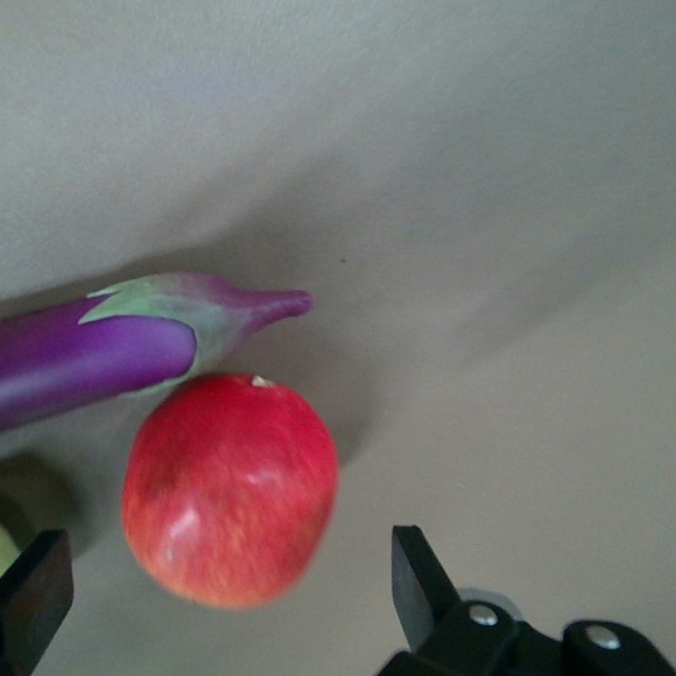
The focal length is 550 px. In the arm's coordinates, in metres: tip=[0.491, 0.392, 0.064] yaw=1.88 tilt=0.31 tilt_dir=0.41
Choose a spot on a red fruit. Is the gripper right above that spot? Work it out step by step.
Red fruit: pixel (231, 471)
Where the gripper would land: (232, 535)
Gap right in the image ≈ 0.000 m
Gap up in the image ≈ 0.017 m
Image right, in the arm's axes = (cos(yaw), sin(yaw)) = (cos(1.88), sin(1.88)) = (-0.304, 0.953)
Image up, in the arm's axes = (-sin(yaw), cos(yaw)) = (-0.953, -0.304)
Move = gap right × image right + gap up × image up = 0.000 × (-0.304, 0.953) + 0.017 × (-0.953, -0.304) = (-0.016, -0.005) m
New position = tip + move = (0.491, 0.392) + (-0.016, -0.005) = (0.475, 0.387) m
Distance to move = √((-0.016)² + (-0.005)²) = 0.017 m
Lined up (within 0.02 m)? 0.017 < 0.02, so yes
